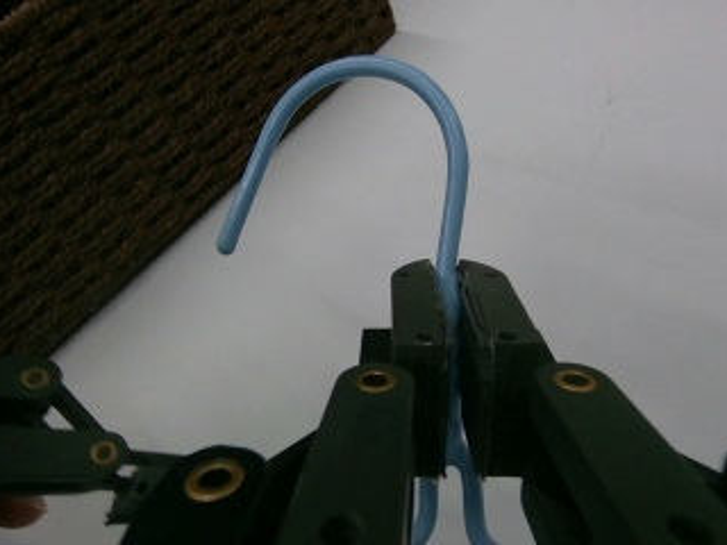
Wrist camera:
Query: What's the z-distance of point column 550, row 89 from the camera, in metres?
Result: 0.253 metres
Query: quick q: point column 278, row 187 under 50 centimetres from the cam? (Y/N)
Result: Y
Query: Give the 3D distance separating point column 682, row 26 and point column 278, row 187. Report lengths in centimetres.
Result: 23.4 centimetres
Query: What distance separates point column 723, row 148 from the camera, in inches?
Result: 7.6 inches
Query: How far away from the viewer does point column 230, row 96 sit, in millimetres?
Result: 278 millimetres
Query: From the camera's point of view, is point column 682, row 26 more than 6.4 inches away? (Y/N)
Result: Y
